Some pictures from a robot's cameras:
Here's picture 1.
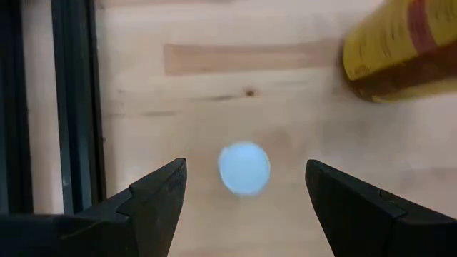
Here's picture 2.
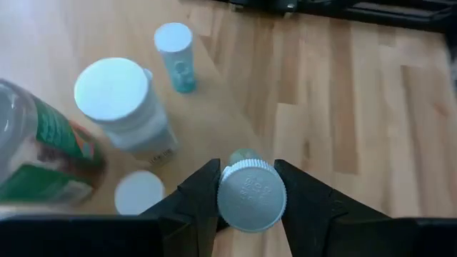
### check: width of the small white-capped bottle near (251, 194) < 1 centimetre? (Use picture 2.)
no

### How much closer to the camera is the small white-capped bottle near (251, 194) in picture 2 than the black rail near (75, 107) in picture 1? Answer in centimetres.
7.0 centimetres

